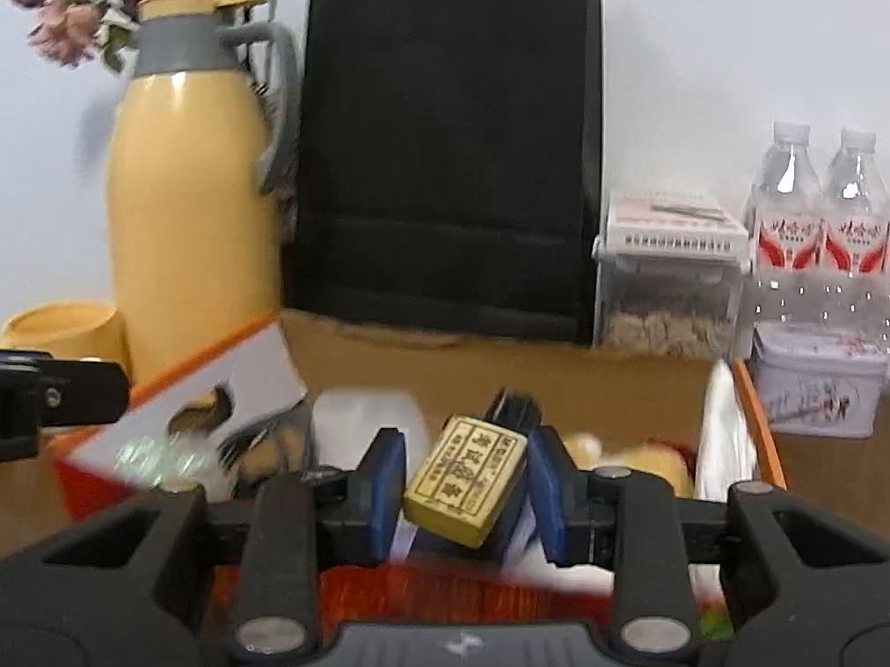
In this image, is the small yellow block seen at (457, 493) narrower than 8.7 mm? no
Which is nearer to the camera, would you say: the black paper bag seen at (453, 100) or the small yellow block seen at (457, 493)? the small yellow block
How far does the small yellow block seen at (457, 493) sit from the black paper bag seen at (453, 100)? 0.416 m
